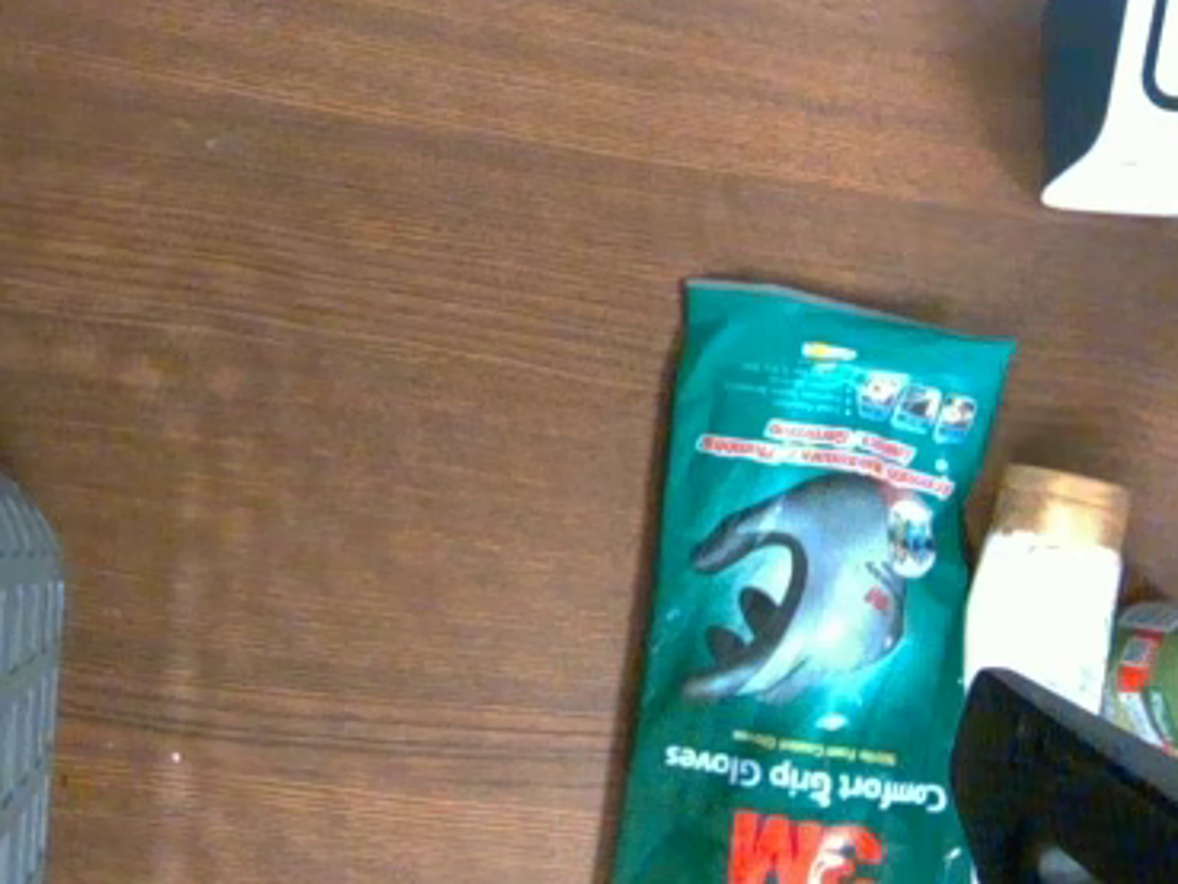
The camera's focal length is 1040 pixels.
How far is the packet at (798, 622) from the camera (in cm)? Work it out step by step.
True size ≈ 12.5 cm
Endpoints: (655, 609), (960, 637)
Apparent size = √((960 − 655)² + (637 − 609)²) = 306 px
Depth = focal length × true size ÷ apparent size = 1040 × 12.5 ÷ 306 = 42.5 cm
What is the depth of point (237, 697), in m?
0.418
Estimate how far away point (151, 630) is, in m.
0.419
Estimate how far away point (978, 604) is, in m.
0.425
